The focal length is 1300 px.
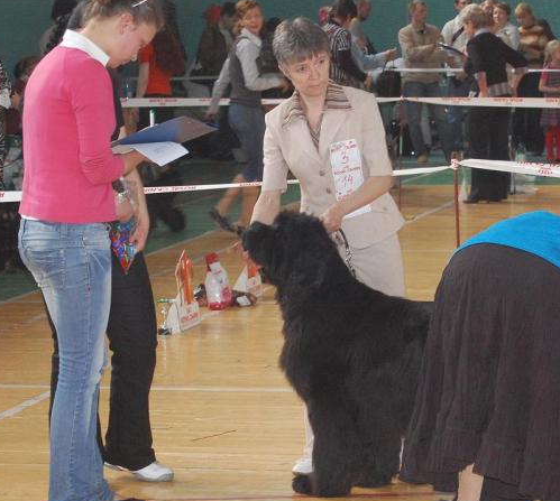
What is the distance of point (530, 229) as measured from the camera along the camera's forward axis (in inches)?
148

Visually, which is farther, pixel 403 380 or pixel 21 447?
pixel 21 447

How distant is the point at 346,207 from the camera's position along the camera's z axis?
440 centimetres

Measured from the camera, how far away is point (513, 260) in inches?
144

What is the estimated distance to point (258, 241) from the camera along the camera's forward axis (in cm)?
426

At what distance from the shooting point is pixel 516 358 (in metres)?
3.63

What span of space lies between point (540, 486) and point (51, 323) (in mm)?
1641

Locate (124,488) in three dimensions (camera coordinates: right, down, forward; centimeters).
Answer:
(-55, 84, 463)

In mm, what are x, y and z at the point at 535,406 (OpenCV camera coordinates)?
(713, 435, 3613)

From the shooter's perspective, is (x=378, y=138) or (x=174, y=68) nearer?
(x=378, y=138)

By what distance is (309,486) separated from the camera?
4.43 meters

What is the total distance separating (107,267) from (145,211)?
396 millimetres

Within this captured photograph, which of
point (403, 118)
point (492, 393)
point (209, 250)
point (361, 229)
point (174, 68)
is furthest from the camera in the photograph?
point (403, 118)

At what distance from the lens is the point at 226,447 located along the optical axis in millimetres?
5060

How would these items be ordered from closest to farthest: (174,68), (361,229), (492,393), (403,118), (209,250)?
(492,393) < (361,229) < (209,250) < (174,68) < (403,118)

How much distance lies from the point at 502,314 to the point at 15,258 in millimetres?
6566

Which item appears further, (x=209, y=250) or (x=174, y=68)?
(x=174, y=68)

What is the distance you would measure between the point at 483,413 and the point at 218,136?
1207cm

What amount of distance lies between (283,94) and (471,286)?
30.0ft

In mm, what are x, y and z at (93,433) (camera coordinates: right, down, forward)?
(-594, 584, 4168)

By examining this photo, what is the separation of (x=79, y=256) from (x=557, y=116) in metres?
12.6

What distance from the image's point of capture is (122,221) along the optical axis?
162 inches

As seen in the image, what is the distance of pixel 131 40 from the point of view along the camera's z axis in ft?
12.7
